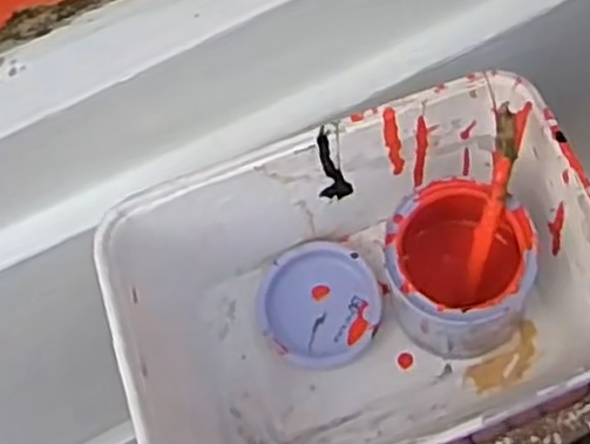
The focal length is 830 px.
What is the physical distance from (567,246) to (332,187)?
9.6cm

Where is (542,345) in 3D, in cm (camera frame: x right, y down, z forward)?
(10.4, 5.2, 34.6)

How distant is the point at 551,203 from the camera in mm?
318

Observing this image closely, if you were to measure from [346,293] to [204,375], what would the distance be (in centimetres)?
6.8

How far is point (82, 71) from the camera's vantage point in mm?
308

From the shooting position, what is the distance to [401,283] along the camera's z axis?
1.003 ft

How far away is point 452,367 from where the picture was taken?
0.345 metres

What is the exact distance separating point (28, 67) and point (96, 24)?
0.094ft

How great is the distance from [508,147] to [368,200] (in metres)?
0.080

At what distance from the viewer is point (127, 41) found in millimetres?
309

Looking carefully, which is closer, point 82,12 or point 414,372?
point 82,12

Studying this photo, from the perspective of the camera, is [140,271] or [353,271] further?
[353,271]

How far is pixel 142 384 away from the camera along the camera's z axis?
0.955 feet

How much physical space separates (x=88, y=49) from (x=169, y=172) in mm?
70

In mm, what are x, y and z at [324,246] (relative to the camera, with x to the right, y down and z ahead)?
(13, 10, 366)

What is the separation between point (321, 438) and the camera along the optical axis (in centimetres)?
34.7

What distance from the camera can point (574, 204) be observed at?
0.984 feet

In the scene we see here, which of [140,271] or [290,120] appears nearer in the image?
[140,271]

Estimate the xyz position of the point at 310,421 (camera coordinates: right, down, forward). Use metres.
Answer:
(0.007, 0.080, 0.348)

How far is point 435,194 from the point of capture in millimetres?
316
